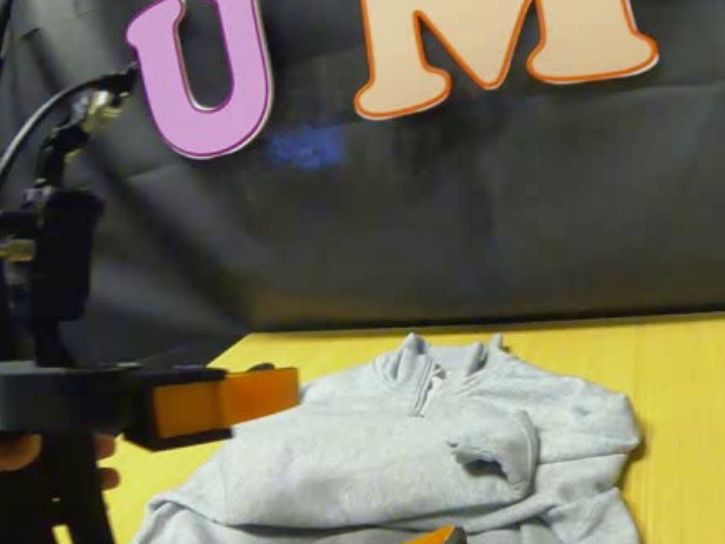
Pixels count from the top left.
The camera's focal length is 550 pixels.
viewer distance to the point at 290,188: 76.5 centimeters
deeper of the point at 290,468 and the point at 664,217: the point at 664,217
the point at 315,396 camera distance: 65.2 centimeters
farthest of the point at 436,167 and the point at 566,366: the point at 436,167
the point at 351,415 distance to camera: 55.5 centimeters
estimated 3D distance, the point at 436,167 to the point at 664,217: 30.1 centimeters
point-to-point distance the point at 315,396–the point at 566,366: 31.1 centimeters
